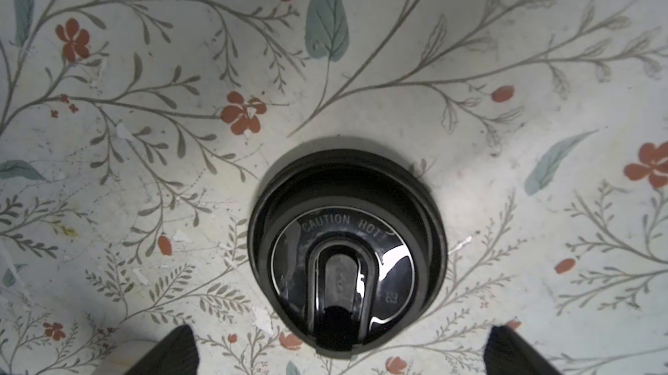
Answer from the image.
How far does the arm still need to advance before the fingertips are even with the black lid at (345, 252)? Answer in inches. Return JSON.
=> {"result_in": 1.6}
